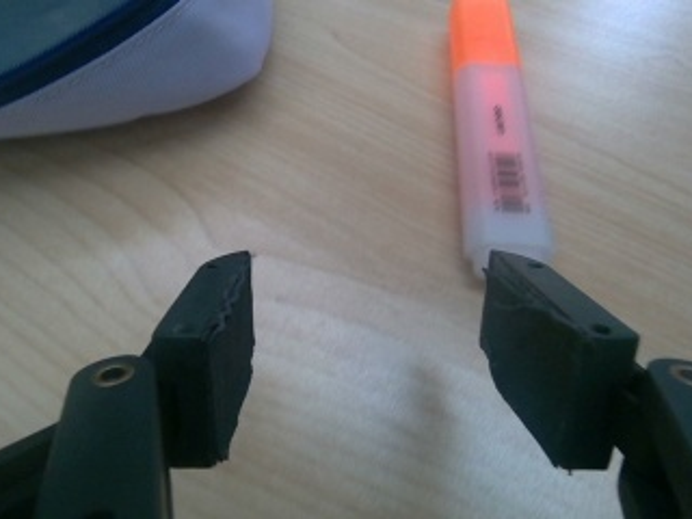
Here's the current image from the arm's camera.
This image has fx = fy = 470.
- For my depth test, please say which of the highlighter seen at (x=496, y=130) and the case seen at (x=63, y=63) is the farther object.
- the highlighter
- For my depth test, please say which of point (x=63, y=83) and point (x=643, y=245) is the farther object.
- point (x=643, y=245)
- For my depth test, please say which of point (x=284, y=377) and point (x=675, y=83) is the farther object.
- point (x=675, y=83)
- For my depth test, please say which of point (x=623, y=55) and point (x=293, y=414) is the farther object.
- point (x=623, y=55)
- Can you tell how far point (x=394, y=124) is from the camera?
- around 17.7 centimeters
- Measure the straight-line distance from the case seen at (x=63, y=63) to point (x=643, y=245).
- around 18.4 centimeters
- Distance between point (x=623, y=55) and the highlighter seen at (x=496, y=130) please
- around 9.2 centimeters
